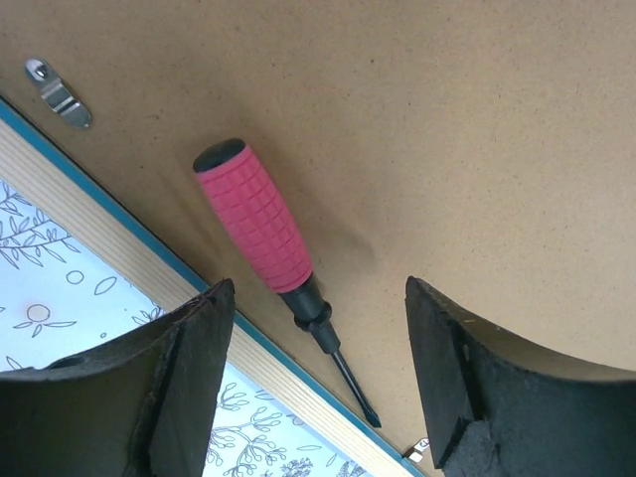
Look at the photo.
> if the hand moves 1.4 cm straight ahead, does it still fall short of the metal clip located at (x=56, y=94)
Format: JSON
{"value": true}
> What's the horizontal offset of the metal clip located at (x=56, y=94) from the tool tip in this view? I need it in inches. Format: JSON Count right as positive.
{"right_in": -3.2}
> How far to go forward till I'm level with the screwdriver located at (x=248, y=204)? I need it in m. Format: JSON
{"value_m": 0.007}
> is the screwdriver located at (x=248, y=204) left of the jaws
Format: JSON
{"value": true}
